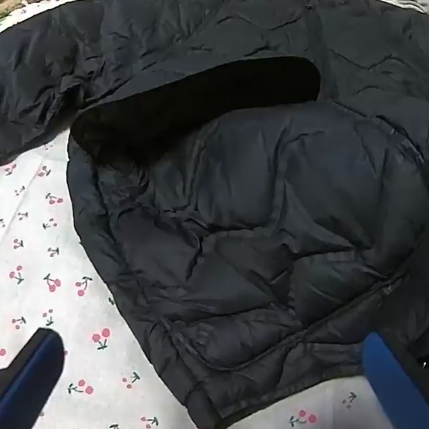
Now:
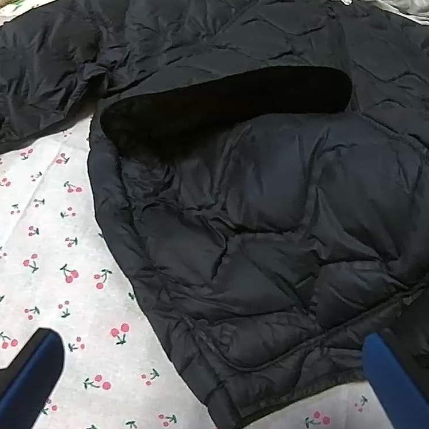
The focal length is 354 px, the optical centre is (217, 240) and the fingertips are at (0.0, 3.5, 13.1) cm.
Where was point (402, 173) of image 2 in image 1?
[368, 157]
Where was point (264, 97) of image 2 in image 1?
[229, 94]
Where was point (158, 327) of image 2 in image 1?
[137, 331]
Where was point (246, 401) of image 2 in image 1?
[226, 402]
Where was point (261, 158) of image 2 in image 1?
[227, 155]
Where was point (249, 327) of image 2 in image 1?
[227, 326]
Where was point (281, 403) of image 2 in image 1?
[263, 403]
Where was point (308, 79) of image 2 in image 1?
[273, 71]
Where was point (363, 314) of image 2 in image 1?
[342, 308]
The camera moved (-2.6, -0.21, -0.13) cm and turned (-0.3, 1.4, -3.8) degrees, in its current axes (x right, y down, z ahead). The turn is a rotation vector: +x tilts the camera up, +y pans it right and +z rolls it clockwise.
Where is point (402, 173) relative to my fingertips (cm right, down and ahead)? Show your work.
In image 1: (368, 157)
Lens distortion: too large to triangulate
Depth by eye ≈ 19.1 cm
Right of the camera ≈ 11.2 cm
Down from the camera ≈ -4.1 cm
Offset = (right, down, depth) - fingertips = (11.2, -4.1, 19.1) - (0.0, 3.5, 13.1) = (11.2, -7.6, 6.0) cm
Between the fingers? no
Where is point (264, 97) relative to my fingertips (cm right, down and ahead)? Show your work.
In image 1: (229, 94)
Lens distortion: large, but it mostly cancels out here
With the camera's turn undone = (229, 94) rotated by (0.3, -1.4, 3.8) degrees = (230, 93)
Disparity in x = 230 - 264 = -34 px
Pixels from centre = 230 - 217 = 13 px
Depth = (focal length × move right - pixels from centre × move ahead) / disparity = (354 × (-2.6) - 13 × (-0.13)) / (-34) = (-920.4 - (-1.69)) / (-34) = -918.71 / (-34) = 27.0 cm
Right of the camera ≈ 3.8 cm
Down from the camera ≈ -11.7 cm
Offset = (right, down, depth) - fingertips = (3.8, -11.7, 27.0) - (0.0, 3.5, 13.1) = (3.8, -15.2, 13.9) cm
Between the fingers? no
